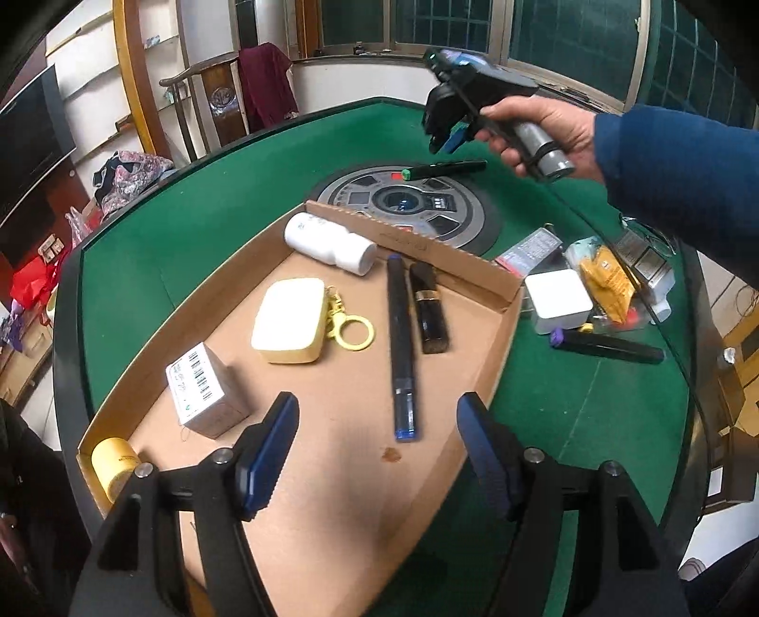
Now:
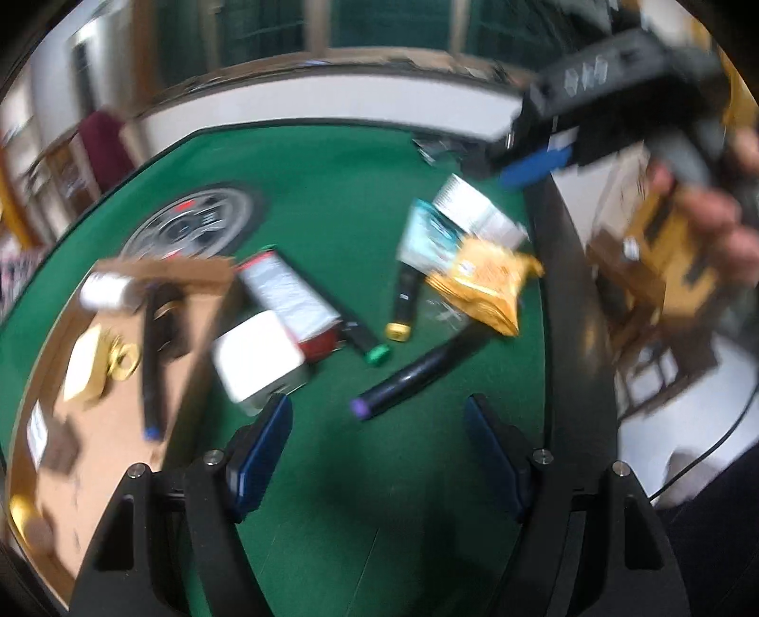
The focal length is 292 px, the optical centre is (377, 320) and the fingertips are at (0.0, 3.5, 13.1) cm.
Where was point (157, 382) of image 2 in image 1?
[413, 372]
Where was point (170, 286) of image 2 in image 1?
[426, 270]
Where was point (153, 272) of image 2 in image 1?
[403, 247]
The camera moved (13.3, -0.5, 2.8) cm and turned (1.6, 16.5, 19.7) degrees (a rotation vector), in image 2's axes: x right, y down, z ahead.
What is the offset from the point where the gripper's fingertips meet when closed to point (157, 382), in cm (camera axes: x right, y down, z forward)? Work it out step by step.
Match in image 1: (413, 372)
Lens distortion: too large to triangulate
Depth ~ 15.5 cm
Right of the camera ~ -15.1 cm
Down from the camera ~ 4.3 cm
Offset = (right, down, depth) - fingertips = (-15.1, 4.3, 15.5) - (0.0, 3.5, 13.1) = (-15.1, 0.8, 2.4) cm
Between the fingers? no
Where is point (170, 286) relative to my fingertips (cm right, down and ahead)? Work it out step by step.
Match in image 1: (426, 270)
Lens distortion: too large to triangulate
Depth ~ 19.6 cm
Right of the camera ~ -17.2 cm
Down from the camera ~ -2.7 cm
Offset = (right, down, depth) - fingertips = (-17.2, -2.7, 19.6) - (0.0, 3.5, 13.1) = (-17.2, -6.2, 6.5) cm
Between the fingers? no
